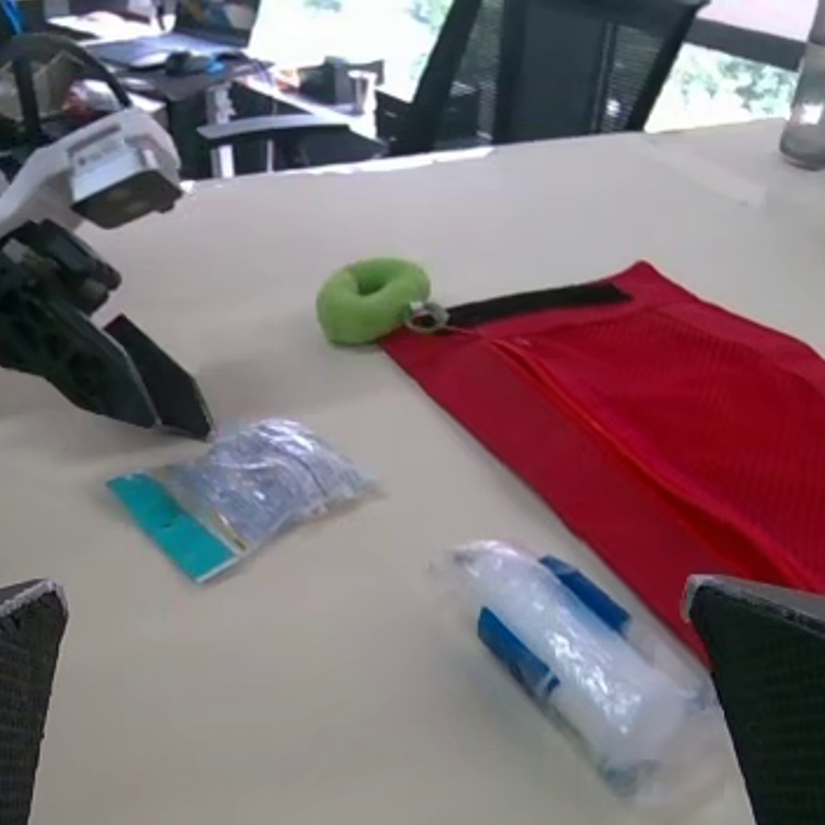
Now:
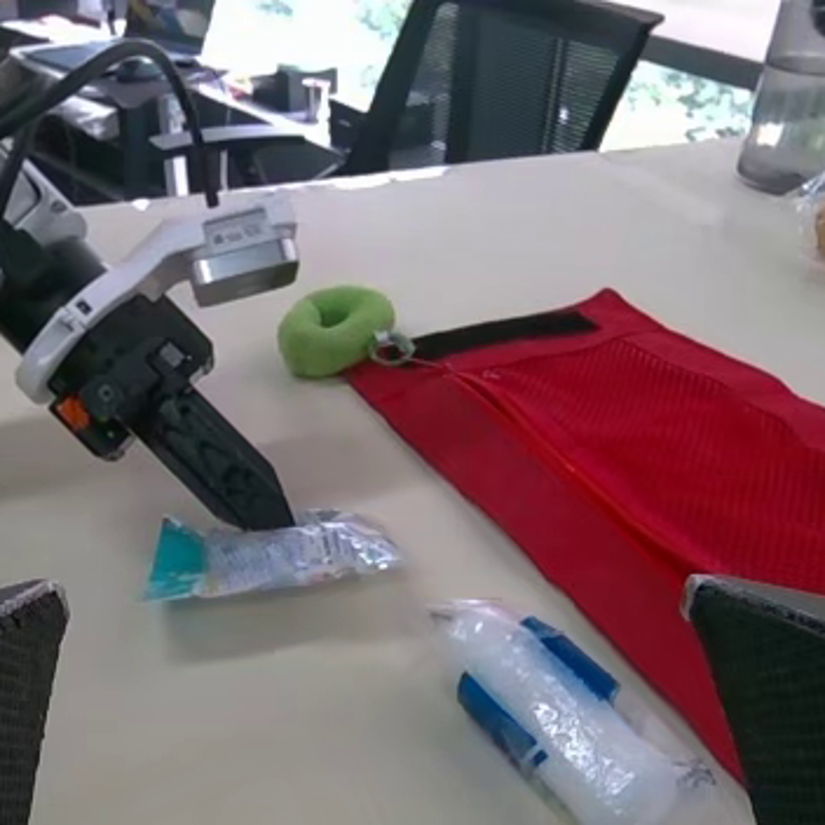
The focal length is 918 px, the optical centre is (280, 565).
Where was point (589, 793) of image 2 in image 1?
[599, 716]
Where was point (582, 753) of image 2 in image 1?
[593, 679]
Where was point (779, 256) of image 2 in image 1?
[818, 231]
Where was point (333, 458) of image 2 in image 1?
[366, 418]
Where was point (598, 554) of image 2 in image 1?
[620, 506]
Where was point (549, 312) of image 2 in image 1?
[583, 284]
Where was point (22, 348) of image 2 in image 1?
moved
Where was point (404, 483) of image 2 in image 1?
[433, 441]
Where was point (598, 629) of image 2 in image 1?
[617, 574]
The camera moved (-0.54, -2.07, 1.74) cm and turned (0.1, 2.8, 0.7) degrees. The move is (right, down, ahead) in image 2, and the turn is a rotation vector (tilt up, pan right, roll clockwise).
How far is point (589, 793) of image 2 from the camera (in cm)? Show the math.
Same point in image 1: (599, 716)
Lens distortion: small
Without the rotation = (599, 716) rotated by (-0.1, -2.8, -0.7) degrees = (551, 712)
Shift in y = 712 - 793 = -81 px
Pixels from centre = 712 - 565 = 147 px
Depth = (focal length * move down - pixels from centre * move ahead) / shift = (918 * (-2.07) - 147 * 1.74) / (-81) = (-1900.26 - 255.78) / (-81) = -2156.04 / (-81) = 26.6 cm
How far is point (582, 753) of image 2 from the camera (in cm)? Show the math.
Same point in image 1: (593, 679)
Lens distortion: small
Without the rotation = (593, 679) rotated by (-0.1, -2.8, -0.7) degrees = (545, 675)
Shift in y = 675 - 753 = -78 px
Pixels from centre = 675 - 565 = 110 px
Depth = (focal length * move down - pixels from centre * move ahead) / shift = (918 * (-2.07) - 110 * 1.74) / (-78) = (-1900.26 - 191.4) / (-78) = -2091.66 / (-78) = 26.8 cm
